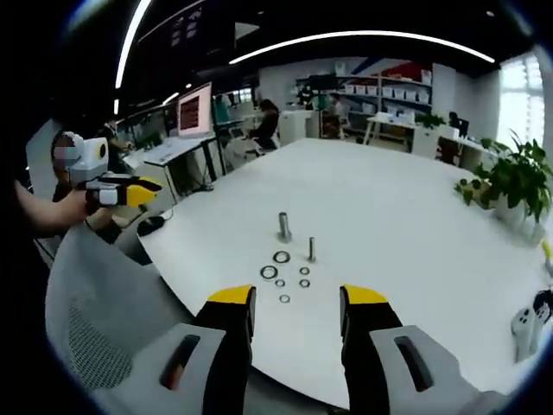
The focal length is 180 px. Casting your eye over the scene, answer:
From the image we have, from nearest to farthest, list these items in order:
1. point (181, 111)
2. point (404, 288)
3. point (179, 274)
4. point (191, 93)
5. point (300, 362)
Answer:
point (300, 362)
point (404, 288)
point (179, 274)
point (191, 93)
point (181, 111)

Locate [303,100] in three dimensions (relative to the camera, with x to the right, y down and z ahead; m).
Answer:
(0.330, -2.901, 4.428)

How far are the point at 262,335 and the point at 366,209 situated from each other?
0.411 metres

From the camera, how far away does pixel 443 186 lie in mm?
577

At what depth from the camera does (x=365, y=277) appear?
0.305 metres

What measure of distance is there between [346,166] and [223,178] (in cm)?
53.8

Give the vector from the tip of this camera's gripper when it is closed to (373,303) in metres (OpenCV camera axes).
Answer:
(0.031, -0.005, -0.050)

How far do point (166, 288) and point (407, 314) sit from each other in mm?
469

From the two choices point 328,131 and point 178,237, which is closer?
point 178,237

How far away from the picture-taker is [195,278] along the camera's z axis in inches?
12.61

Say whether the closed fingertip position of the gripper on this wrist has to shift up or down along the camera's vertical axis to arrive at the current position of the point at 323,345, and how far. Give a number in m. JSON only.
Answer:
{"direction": "down", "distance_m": 0.149}

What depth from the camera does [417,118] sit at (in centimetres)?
246.2

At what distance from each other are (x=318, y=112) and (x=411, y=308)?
4.305m

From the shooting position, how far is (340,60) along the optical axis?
414.1 centimetres

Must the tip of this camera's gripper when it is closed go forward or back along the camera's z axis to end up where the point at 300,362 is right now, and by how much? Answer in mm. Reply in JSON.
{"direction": "forward", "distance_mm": 58}

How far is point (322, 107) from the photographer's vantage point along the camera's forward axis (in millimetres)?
3747

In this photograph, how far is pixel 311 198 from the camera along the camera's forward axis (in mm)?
553

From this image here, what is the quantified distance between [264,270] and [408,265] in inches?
11.61

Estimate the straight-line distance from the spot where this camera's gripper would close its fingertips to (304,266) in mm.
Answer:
223

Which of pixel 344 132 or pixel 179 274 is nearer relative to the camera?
pixel 179 274

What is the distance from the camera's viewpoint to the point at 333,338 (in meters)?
0.215

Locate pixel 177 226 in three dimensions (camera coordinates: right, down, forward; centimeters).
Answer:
(-34.8, 6.1, 47.6)

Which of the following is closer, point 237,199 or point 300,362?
point 300,362

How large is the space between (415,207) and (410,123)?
3.016 metres

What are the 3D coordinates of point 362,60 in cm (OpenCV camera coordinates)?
(209.1, -431.9, 380.0)

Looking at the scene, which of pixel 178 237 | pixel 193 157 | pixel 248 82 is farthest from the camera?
pixel 248 82

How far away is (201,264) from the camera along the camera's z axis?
0.354 meters
